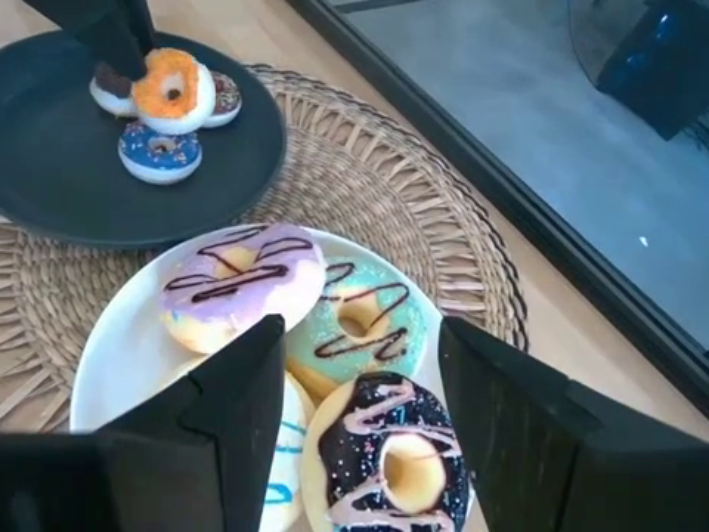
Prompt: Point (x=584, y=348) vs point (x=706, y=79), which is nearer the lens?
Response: point (x=584, y=348)

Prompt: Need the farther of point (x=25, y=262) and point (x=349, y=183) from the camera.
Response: point (x=349, y=183)

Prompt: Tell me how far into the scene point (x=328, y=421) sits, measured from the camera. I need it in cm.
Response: around 19.6 cm

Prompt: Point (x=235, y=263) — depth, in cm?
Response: around 22.5 cm

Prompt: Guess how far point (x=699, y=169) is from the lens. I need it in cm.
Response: around 239.8 cm

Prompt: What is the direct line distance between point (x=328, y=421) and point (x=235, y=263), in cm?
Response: around 8.4 cm

